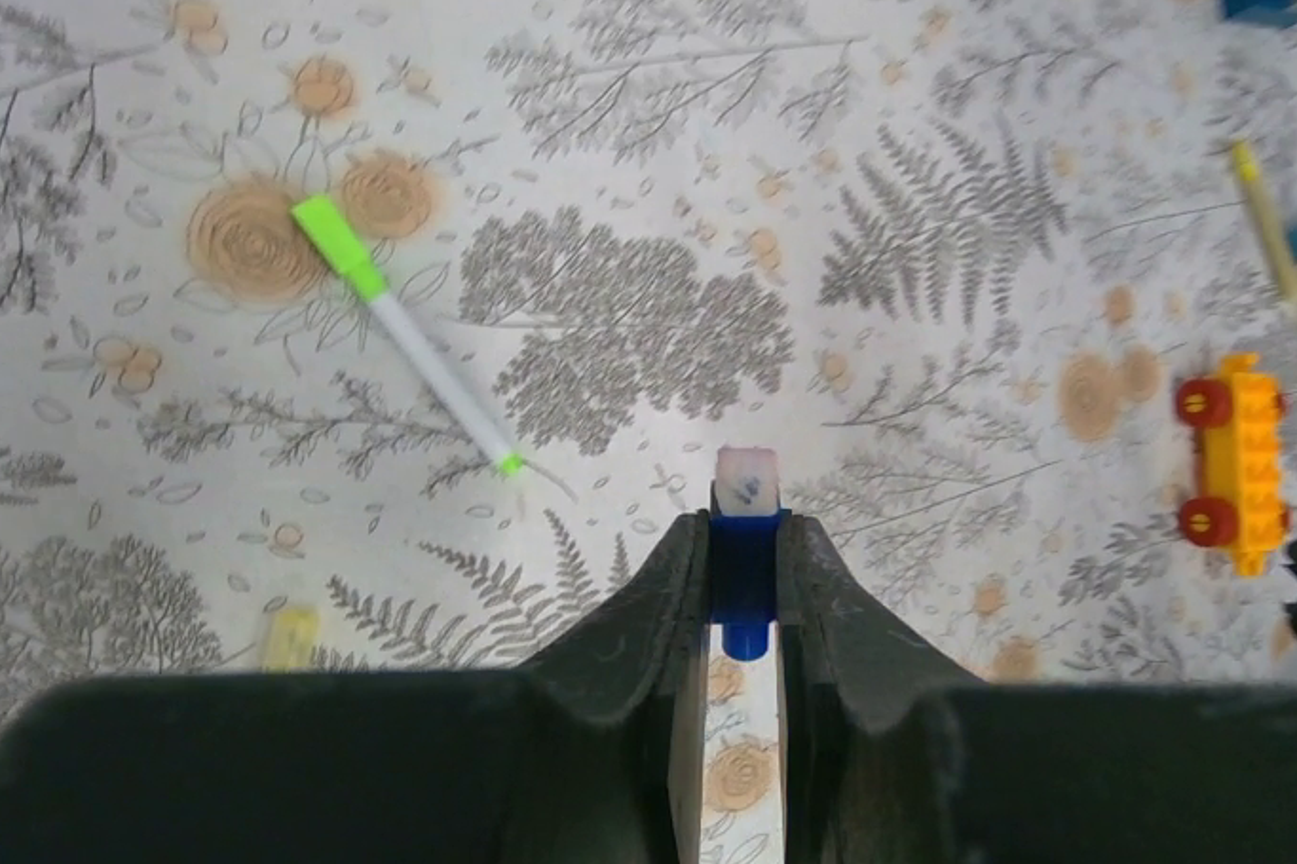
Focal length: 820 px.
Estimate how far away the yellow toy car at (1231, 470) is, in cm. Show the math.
True size ≈ 11.7 cm
Edge pixels: (1228, 356), (1235, 570)
Size in the image = √((1235 - 1228)² + (570 - 356)²) = 214 px
Depth = focal length · true size / size in the image = 820 · 11.7 / 214 = 44.8 cm
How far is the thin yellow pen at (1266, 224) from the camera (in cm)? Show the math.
True size ≈ 10.6 cm
Edge pixels: (1235, 139), (1296, 303)
Size in the image = √((1296 - 1235)² + (303 - 139)²) = 175 px
Depth = focal length · true size / size in the image = 820 · 10.6 / 175 = 49.7 cm
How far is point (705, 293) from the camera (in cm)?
32.4
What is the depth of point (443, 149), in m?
0.28
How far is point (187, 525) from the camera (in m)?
0.24
